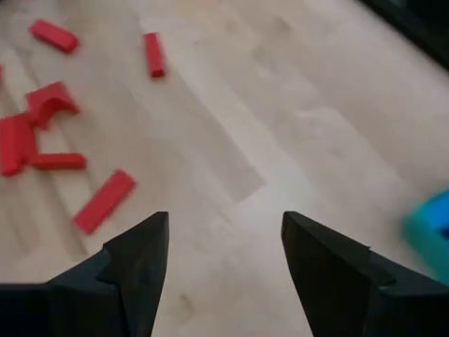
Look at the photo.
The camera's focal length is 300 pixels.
If the red block at (119, 185) were knocked straight sideways toward the closer of the photo's left and right edges, which edge would it head for, left or right? left
Which way does the red block at (119, 185) slide in the picture if it's pulled away from the blue block at (443, 209), left or right? left
